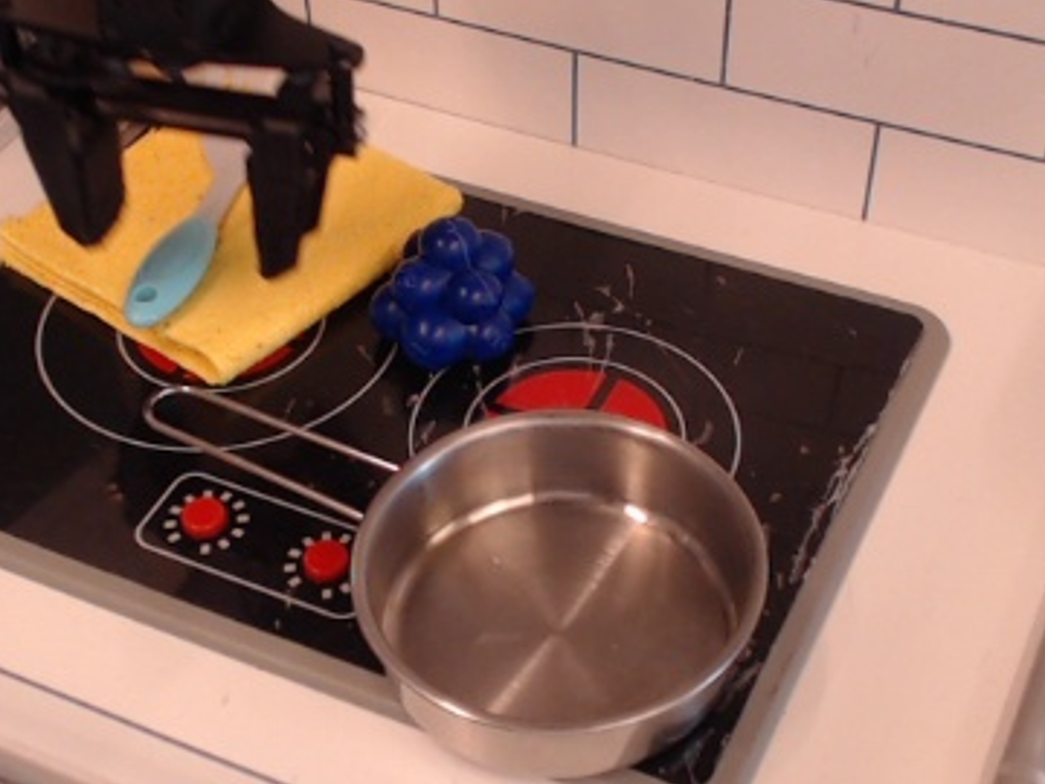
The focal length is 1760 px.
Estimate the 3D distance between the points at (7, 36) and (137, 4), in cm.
4.7
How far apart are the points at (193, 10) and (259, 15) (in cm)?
2.6
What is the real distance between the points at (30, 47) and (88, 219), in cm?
4.9
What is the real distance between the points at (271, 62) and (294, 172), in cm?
2.9
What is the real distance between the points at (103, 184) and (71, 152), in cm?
2.4
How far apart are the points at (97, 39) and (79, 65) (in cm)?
2.7
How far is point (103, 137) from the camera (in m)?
0.486
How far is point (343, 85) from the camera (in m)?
0.448
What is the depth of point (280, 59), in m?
0.440
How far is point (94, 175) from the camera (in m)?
0.485
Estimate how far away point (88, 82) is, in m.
0.462
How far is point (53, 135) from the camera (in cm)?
46.3
